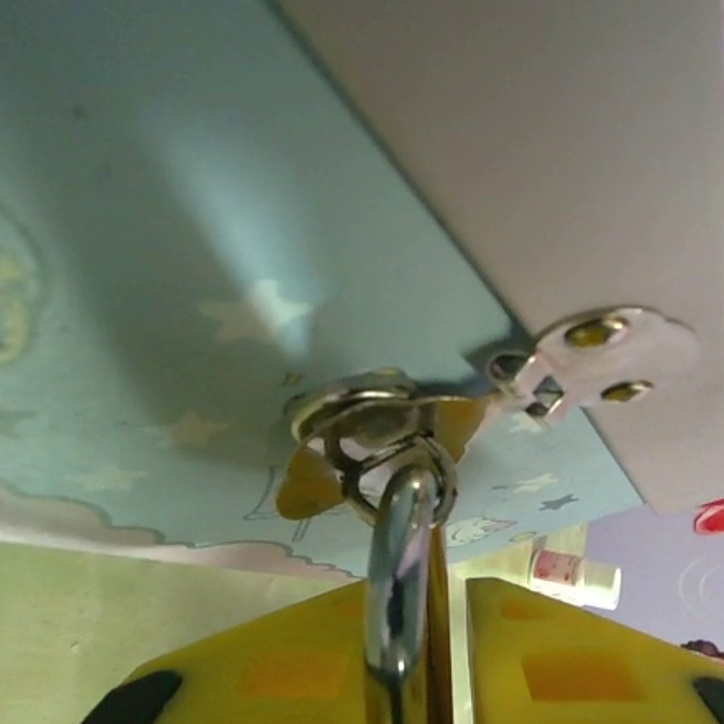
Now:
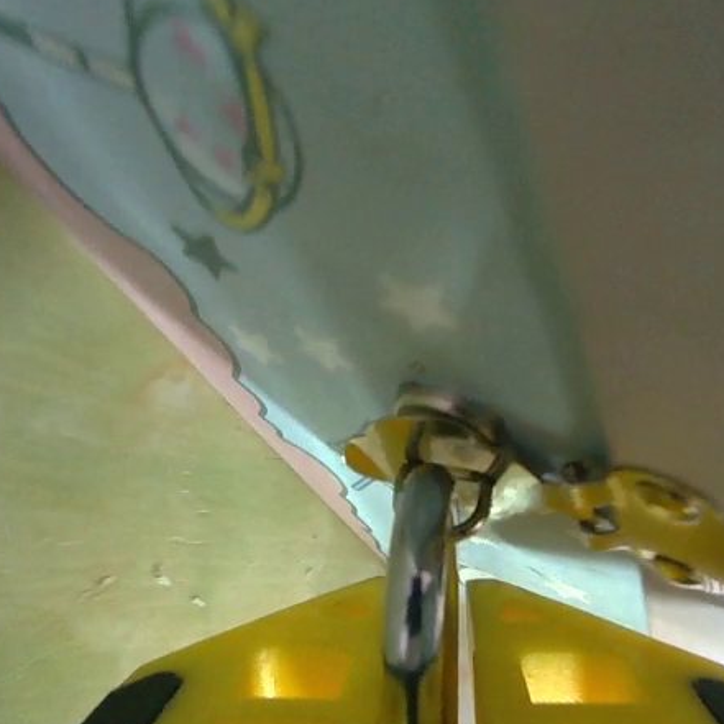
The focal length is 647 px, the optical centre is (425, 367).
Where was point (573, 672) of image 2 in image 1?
moved
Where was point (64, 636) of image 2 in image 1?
out of view
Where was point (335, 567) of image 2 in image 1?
[106, 643]
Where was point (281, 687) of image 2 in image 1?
moved
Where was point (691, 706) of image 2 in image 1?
on the gripper
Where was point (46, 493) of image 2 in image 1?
out of view
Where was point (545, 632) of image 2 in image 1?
on the gripper
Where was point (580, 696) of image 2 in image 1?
moved
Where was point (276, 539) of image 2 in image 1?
[36, 609]
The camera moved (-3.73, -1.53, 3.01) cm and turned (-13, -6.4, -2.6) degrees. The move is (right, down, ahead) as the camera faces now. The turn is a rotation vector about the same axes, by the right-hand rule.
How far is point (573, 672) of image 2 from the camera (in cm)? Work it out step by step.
Match in image 1: it moved, so can't triangulate
Depth by eye ≈ 7.0 cm
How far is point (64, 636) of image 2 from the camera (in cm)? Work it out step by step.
Match in image 1: out of view, so can't triangulate
Depth by eye ≈ 8.0 cm
